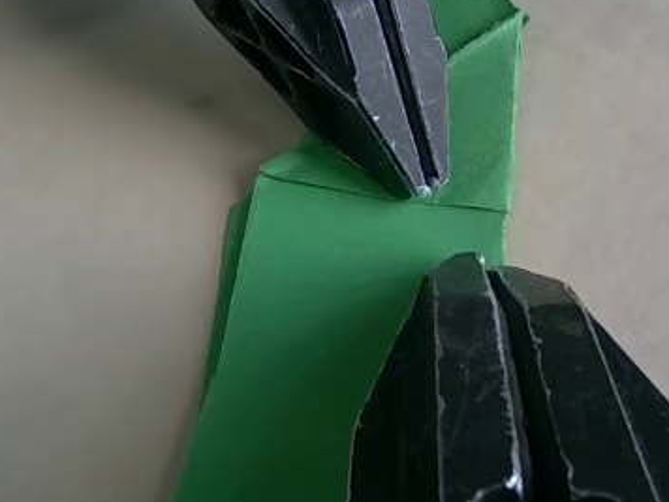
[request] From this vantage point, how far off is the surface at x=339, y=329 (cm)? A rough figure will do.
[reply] about 11 centimeters
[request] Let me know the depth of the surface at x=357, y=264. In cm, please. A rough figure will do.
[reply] about 11 centimeters
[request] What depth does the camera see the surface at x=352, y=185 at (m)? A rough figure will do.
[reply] about 0.11 meters
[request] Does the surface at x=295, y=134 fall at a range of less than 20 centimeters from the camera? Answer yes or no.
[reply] yes
